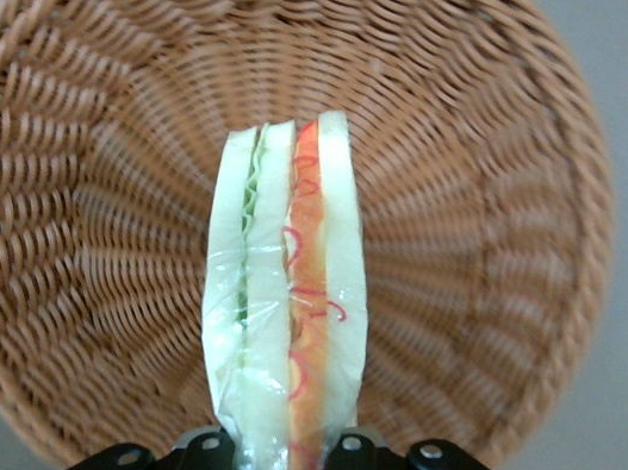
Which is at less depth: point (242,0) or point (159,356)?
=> point (242,0)
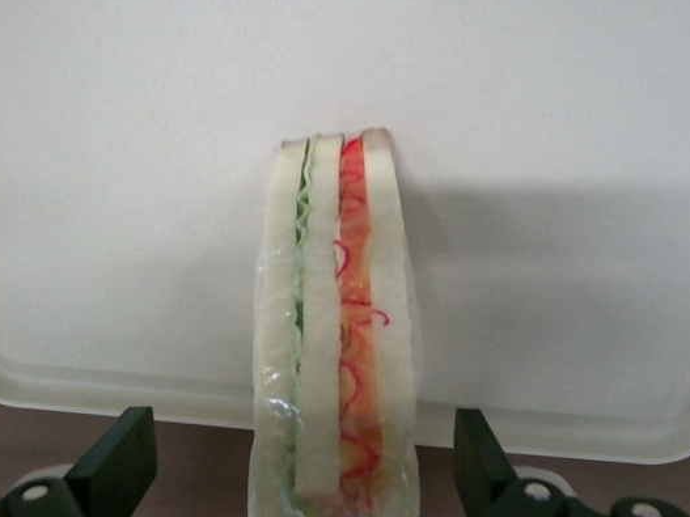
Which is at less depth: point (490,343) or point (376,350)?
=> point (376,350)
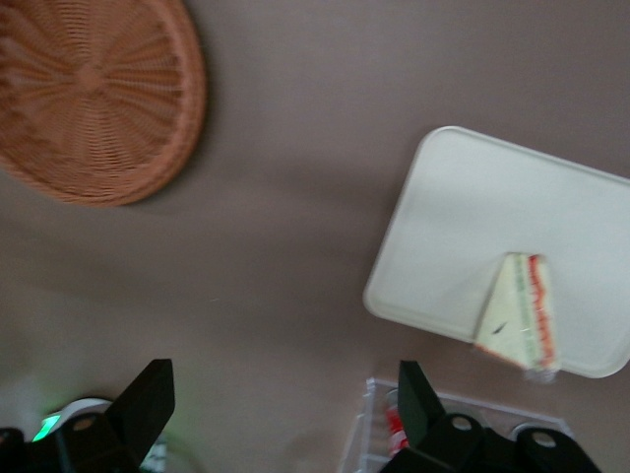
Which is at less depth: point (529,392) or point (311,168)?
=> point (311,168)
